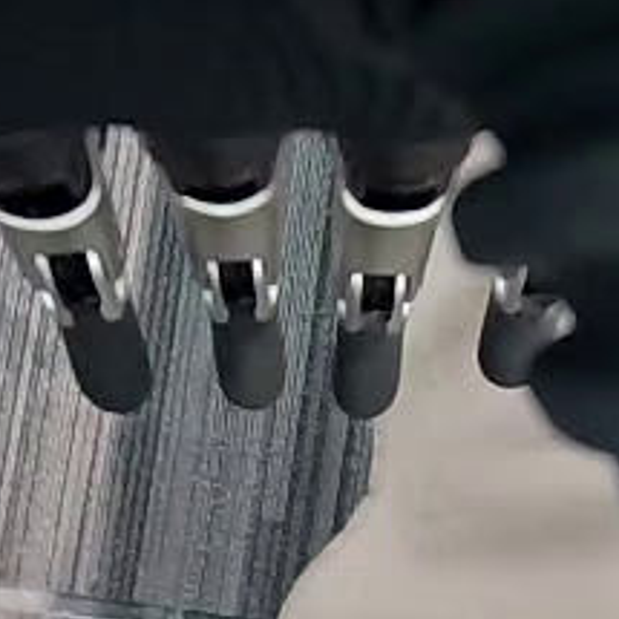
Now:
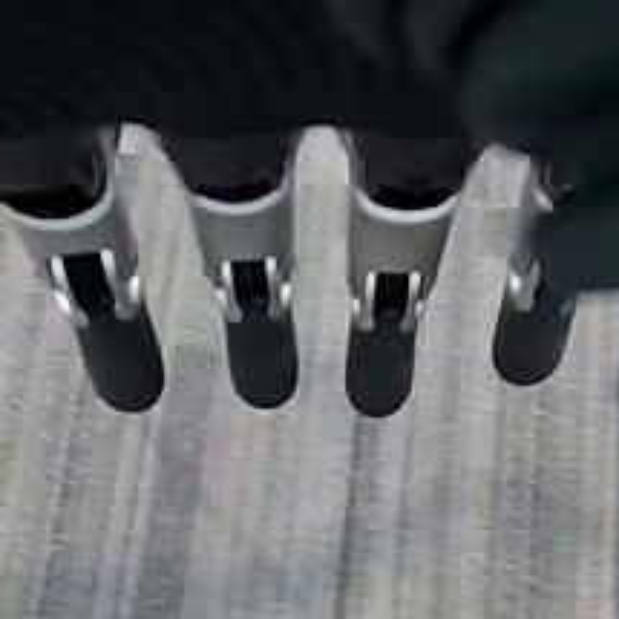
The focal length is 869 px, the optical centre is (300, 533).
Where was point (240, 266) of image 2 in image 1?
on the gripper
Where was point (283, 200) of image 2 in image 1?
on the gripper
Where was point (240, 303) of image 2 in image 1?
on the gripper
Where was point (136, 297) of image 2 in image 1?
on the gripper
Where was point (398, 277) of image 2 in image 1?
on the gripper
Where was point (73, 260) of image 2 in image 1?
on the gripper
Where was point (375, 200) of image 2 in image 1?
on the gripper
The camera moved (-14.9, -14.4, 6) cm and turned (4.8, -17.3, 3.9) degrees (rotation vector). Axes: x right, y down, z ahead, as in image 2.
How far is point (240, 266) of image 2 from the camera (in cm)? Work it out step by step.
Match in image 1: it moves with the camera, so can't triangulate
Depth: about 15.3 cm
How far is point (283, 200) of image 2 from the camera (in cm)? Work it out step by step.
Match in image 1: it moves with the camera, so can't triangulate
Depth: about 14.1 cm
